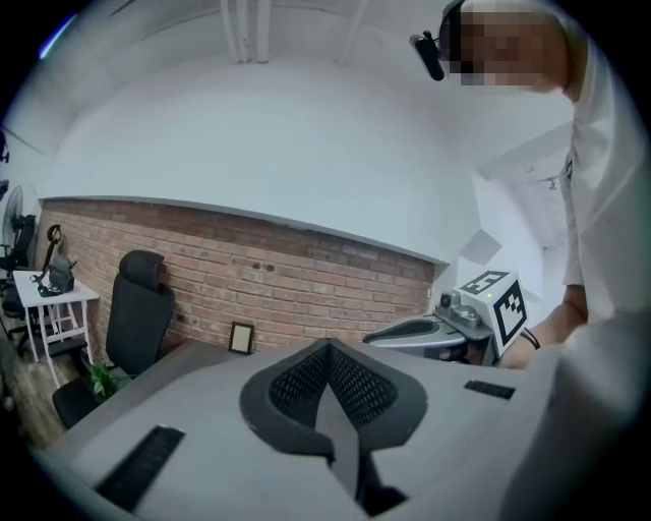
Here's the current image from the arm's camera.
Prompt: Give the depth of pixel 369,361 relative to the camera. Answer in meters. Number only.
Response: 0.07

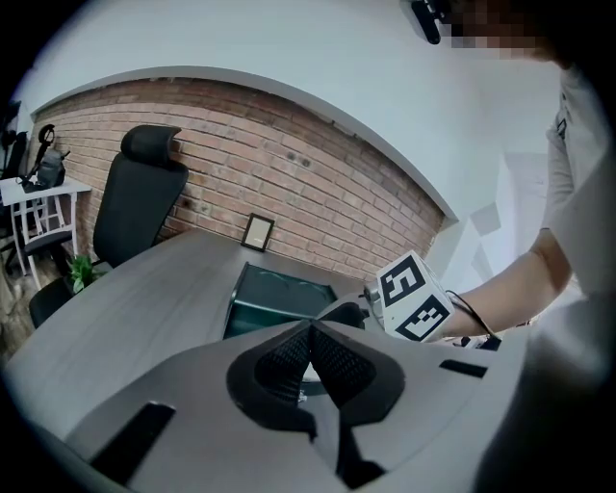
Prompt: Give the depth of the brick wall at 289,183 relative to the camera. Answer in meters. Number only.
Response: 0.64

